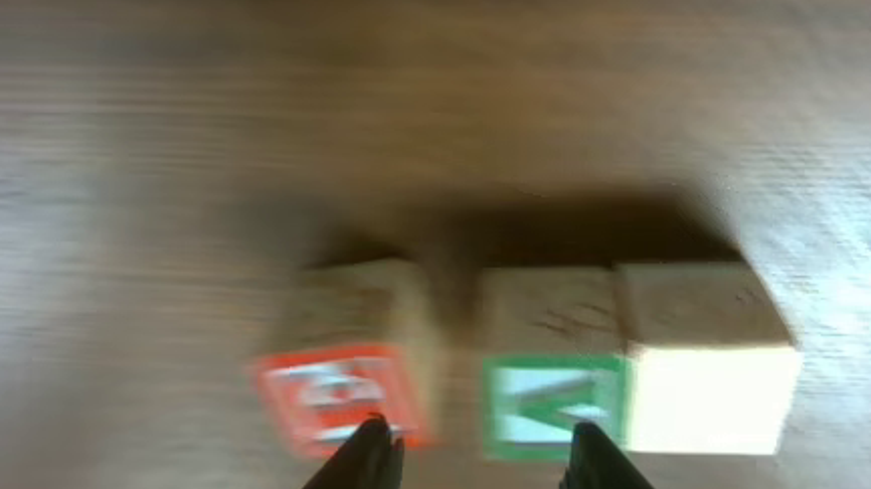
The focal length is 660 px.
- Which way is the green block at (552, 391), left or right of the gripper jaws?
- Right.
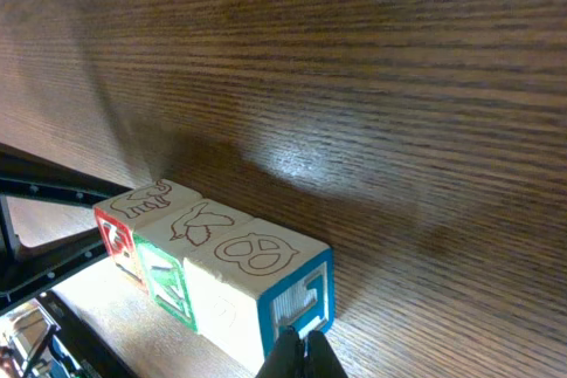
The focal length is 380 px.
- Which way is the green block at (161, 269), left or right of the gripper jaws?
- Left.
